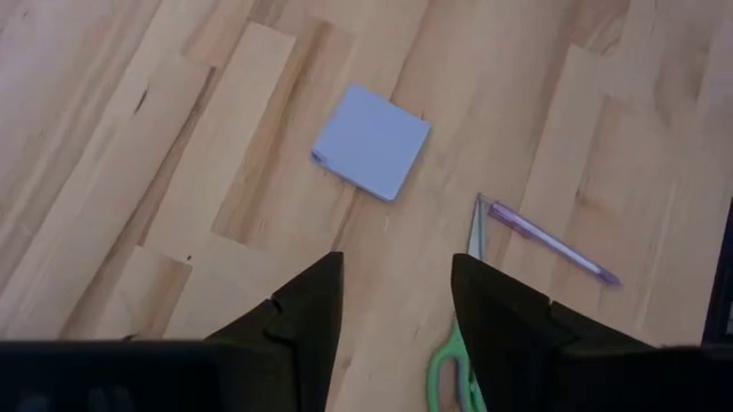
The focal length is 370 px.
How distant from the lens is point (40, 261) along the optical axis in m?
0.271

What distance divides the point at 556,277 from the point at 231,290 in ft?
0.888

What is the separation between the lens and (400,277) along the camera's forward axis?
0.304m

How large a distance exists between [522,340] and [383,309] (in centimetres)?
23.8

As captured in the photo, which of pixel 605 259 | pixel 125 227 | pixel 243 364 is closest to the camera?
pixel 243 364

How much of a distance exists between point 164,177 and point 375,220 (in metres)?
0.170

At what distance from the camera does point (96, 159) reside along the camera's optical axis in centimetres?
28.5

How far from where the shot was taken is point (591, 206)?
0.333 metres

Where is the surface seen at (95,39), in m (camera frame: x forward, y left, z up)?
(0.296, 0.221, 0.138)

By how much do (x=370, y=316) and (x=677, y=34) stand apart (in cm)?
41.1

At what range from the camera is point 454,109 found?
1.078 feet

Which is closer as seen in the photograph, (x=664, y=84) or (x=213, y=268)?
(x=213, y=268)

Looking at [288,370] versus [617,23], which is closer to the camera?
[288,370]

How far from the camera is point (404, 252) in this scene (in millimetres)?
307

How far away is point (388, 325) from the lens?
0.298 m

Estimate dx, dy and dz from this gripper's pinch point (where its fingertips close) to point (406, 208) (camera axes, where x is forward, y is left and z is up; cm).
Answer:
(20.2, -2.1, 2.0)

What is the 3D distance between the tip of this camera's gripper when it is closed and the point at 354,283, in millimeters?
194

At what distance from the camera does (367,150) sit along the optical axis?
0.308 metres

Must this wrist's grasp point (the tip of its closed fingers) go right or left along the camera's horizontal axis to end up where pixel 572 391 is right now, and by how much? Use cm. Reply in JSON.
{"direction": "right", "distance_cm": 2.0}

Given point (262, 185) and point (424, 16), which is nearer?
point (262, 185)

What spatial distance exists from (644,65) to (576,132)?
10.6 centimetres

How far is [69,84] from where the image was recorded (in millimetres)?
289

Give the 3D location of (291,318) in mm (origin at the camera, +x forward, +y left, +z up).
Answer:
(67, 14, -20)

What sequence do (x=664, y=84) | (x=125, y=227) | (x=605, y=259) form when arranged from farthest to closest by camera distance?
(x=664, y=84)
(x=605, y=259)
(x=125, y=227)

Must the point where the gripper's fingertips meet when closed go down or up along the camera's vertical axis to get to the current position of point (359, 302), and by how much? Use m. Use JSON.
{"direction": "down", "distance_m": 0.055}

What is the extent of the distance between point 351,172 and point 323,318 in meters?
0.231

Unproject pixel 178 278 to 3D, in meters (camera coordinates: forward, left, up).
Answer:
(0.282, 0.146, -0.052)
